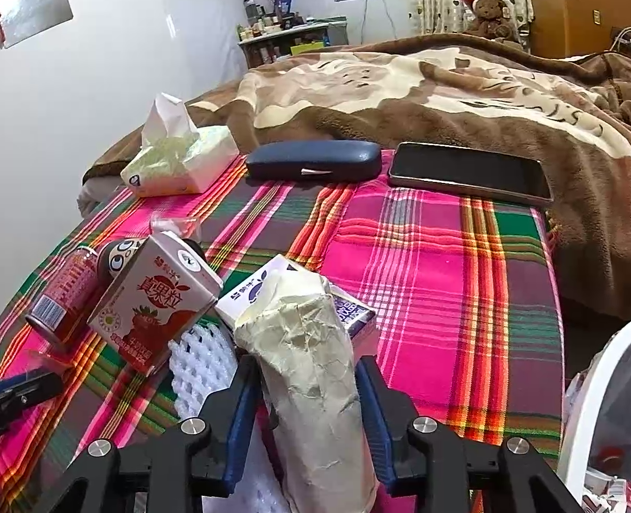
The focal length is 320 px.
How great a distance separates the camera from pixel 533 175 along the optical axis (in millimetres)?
254

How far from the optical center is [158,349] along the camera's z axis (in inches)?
6.48

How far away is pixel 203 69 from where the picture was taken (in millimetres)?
1775

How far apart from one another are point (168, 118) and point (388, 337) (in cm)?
34.9

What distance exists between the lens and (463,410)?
13.2 centimetres

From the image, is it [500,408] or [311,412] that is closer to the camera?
[311,412]

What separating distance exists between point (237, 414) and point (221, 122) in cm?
64.0

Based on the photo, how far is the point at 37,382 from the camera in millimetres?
148

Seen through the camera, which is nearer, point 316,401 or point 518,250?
point 316,401

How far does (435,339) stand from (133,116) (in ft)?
5.89

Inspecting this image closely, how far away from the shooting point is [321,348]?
0.10m

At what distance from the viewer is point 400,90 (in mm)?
714

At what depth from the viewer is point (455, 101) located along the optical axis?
0.59 m

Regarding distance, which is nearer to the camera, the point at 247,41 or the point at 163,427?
the point at 163,427

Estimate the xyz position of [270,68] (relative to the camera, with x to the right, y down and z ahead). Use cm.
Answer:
(-17.5, -77.5, 114.1)

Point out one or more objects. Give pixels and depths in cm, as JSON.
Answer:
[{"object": "crumpled paper cup", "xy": [312, 399], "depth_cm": 9.2}]

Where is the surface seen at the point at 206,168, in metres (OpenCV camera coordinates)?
(-0.129, -0.108, 0.360)

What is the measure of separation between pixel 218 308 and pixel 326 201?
158mm
